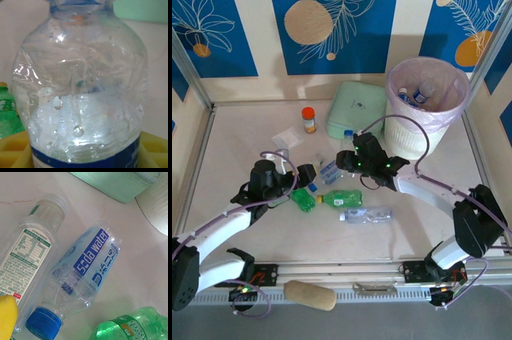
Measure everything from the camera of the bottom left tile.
Operator: State the gripper-frame displacement from the fingertips to the green bottle at 135,328. No need to be exact. Answer in a sentence.
Robot: The fingertips will meet the green bottle at 135,328 after a gripper-frame move of 4 cm to the right, 12 cm down and 7 cm forward.
Operator: How far is the white label at 25,258 displaced sideways from the gripper fingers? No need to be exact. Answer in a sentence.
Robot: Compared with the fingertips, the white label at 25,258 sits off to the side by 7 cm to the left.
Operator: Distance the end effector must still advance to draw level with the white label at 25,258? No need to be exact. Answer in a sentence.
Robot: The forward distance from the fingertips along the tool axis to the white label at 25,258 is 6 cm.
